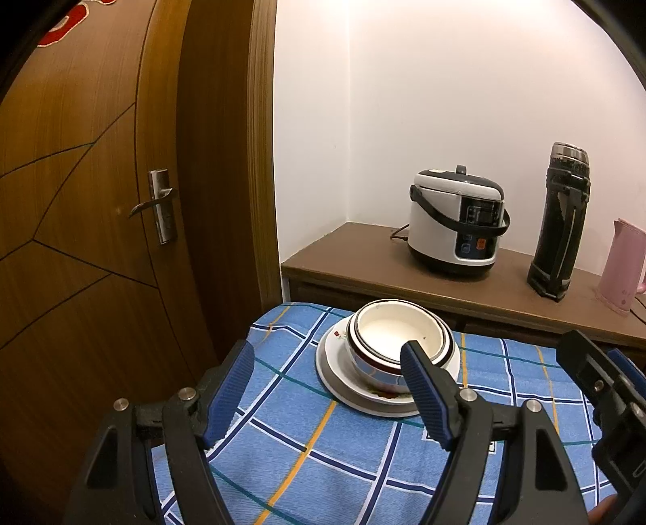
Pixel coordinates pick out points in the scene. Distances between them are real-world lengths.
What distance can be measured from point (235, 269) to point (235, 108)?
29.9 centimetres

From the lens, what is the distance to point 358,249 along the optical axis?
23.18 inches

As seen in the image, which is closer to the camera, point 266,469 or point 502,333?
point 266,469

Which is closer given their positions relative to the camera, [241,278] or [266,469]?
[266,469]

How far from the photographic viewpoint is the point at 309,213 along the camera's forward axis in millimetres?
581

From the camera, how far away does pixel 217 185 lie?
0.399 m

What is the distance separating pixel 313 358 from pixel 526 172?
78.7 centimetres

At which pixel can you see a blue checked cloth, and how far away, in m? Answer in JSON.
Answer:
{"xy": [323, 456], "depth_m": 0.203}

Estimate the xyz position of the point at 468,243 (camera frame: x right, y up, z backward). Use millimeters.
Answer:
(268, 65, -405)

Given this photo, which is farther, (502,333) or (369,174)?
(369,174)

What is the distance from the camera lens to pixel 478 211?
1.243 feet

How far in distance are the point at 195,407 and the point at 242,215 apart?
37.9 centimetres

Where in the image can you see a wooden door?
(101, 202)

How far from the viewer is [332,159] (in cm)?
62.5

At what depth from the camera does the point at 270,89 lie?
331mm

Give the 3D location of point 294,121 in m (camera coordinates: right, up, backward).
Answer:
(-0.061, 0.316, -0.428)

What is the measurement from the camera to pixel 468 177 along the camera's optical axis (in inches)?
14.84

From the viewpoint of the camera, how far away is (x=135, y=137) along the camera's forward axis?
1.014ft

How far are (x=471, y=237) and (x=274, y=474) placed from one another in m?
0.469
